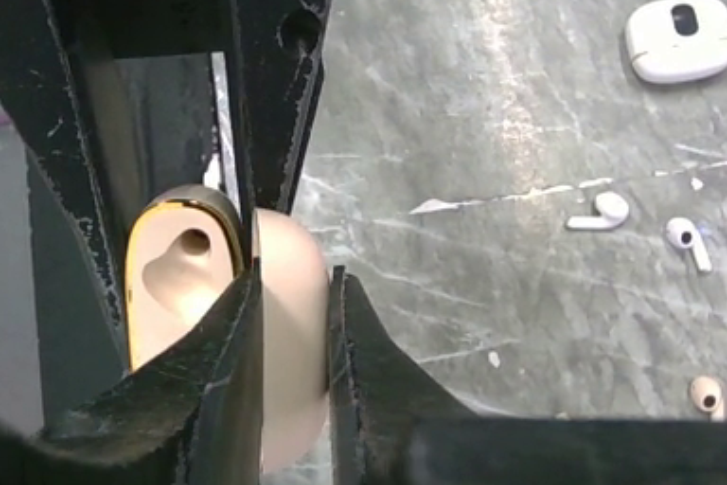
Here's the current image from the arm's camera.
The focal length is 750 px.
the earbud seen at (610, 207) depth along approach from the jaw tips: 17 cm
camera-to-beige charging case seen at (186, 251) distance: 15 cm
the beige charging case seen at (186, 251) L-R distance from jaws: 2 cm left
lateral correction for the earbud seen at (610, 207): 15 cm right
